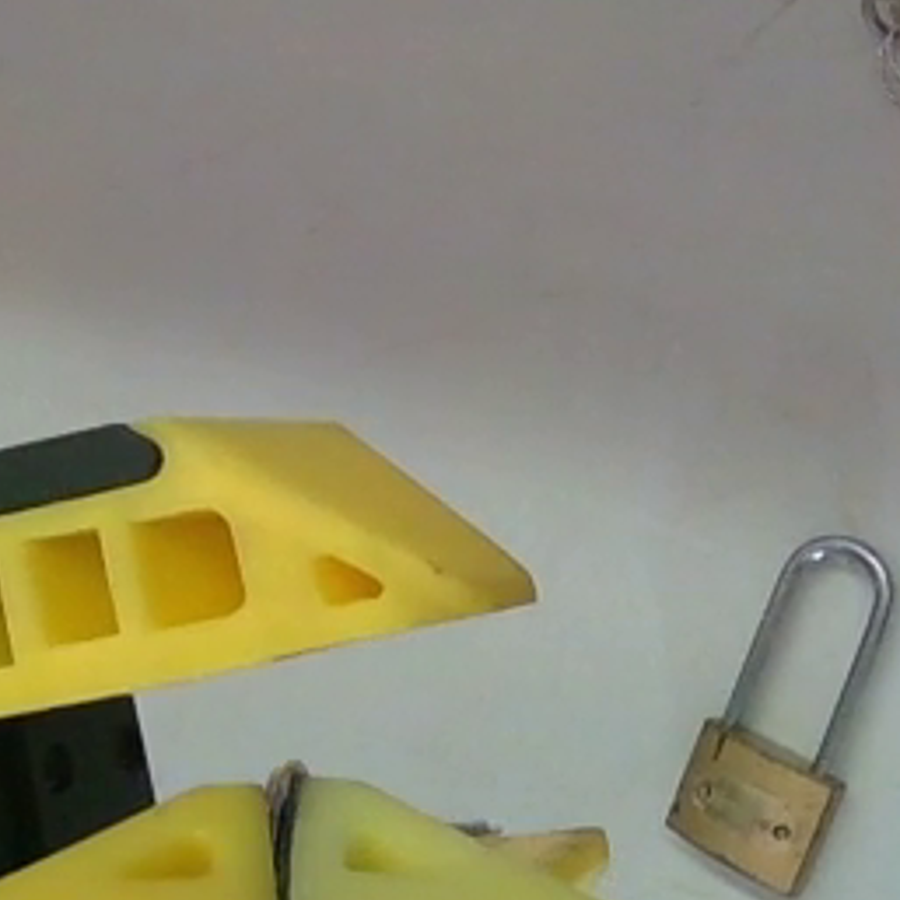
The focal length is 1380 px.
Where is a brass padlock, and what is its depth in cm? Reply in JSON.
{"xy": [758, 803], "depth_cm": 28.6}
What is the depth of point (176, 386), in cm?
42.5
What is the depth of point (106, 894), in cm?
7.4
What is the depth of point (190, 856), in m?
0.081
